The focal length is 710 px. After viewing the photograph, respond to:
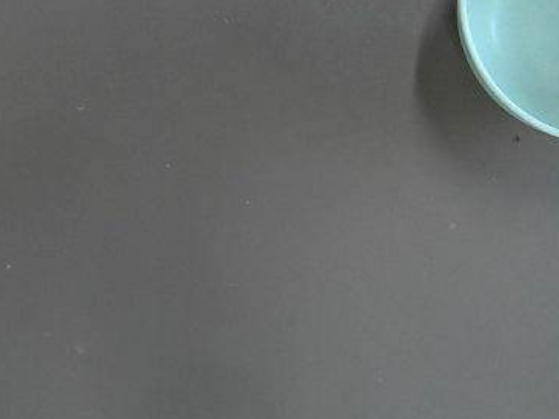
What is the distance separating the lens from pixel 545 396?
0.39m

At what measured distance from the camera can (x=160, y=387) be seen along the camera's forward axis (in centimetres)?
38.7

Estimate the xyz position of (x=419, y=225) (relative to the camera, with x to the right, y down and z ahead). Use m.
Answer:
(0.075, 0.008, 0.384)

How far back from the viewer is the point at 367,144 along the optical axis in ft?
1.25

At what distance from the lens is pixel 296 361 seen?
0.39 metres

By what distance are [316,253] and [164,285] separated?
8.3 cm

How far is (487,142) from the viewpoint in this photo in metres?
0.38

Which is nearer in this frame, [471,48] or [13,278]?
[471,48]

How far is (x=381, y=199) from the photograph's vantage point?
38.3 cm

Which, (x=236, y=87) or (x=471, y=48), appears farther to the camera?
(x=236, y=87)

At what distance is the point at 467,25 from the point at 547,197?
11.4 cm

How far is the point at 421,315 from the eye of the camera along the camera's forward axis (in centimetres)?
38.5

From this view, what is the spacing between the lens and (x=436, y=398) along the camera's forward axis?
1.269 ft

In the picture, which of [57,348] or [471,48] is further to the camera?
[57,348]

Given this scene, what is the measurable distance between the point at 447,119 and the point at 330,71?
0.224 ft

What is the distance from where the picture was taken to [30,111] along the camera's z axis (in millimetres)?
382

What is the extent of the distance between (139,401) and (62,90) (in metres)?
0.17

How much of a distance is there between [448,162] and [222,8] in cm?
14.8

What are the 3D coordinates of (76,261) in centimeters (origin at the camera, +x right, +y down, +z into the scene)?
(-10.9, 2.7, 38.5)

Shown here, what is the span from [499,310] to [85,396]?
225 millimetres

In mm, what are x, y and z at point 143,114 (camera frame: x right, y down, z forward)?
(-73, -51, 382)
